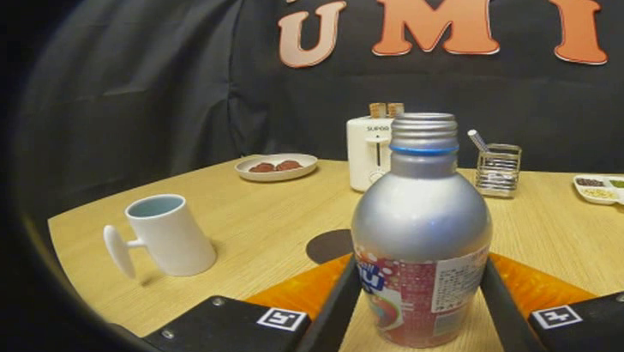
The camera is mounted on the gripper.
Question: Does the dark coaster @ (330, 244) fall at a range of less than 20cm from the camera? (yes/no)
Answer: no

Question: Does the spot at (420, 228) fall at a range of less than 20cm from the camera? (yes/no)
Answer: yes

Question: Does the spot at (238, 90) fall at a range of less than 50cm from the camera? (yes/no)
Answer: no

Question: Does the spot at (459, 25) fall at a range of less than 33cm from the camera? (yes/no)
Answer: no

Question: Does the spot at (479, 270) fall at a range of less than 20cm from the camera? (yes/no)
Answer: yes

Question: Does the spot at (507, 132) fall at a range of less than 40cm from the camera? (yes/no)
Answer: no

